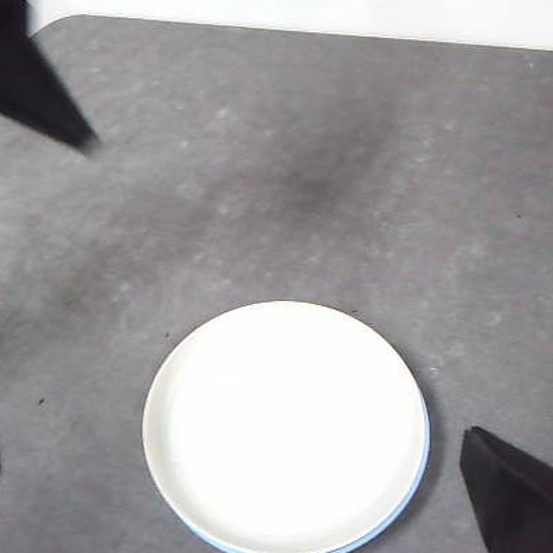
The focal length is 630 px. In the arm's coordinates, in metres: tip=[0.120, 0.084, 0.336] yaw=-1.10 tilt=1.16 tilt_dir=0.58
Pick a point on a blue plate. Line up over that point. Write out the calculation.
Blue plate: pixel (394, 517)
Spot straight below the gripper: below the picture
Offset right in the picture ≈ 0.039 m
Offset up in the picture ≈ 0.119 m
Picture right, in the arm's axes = (cos(yaw), sin(yaw)) = (cos(-1.10), sin(-1.10)) = (0.454, -0.891)
Picture up, in the arm's axes = (-sin(yaw), cos(yaw)) = (0.891, 0.454)
Move = offset right × picture right + offset up × picture up = 0.039 × (0.454, -0.891) + 0.119 × (0.891, 0.454) = (0.124, 0.019) m
Goal = tip + move = (0.120, 0.084) + (0.124, 0.019) = (0.244, 0.103) m
Distance to move = √(0.124² + 0.019²) = 0.125 m
Lined up to begin with (within 0.02 m)? 0.125 ≥ 0.02, so no
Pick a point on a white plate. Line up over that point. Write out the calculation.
White plate: pixel (287, 427)
Spot straight below the gripper: below the picture
Offset right in the picture ≈ -0.026 m
Offset up in the picture ≈ 0.201 m
Picture right, in the arm's axes = (cos(yaw), sin(yaw)) = (cos(-1.10), sin(-1.10)) = (0.454, -0.891)
Picture up, in the arm's axes = (-sin(yaw), cos(yaw)) = (0.891, 0.454)
Move = offset right × picture right + offset up × picture up = -0.026 × (0.454, -0.891) + 0.201 × (0.891, 0.454) = (0.167, 0.114) m
Goal = tip + move = (0.120, 0.084) + (0.167, 0.114) = (0.287, 0.198) m
Distance to move = √(0.167² + 0.114²) = 0.202 m
Lined up to begin with (within 0.02 m)? 0.202 ≥ 0.02, so no
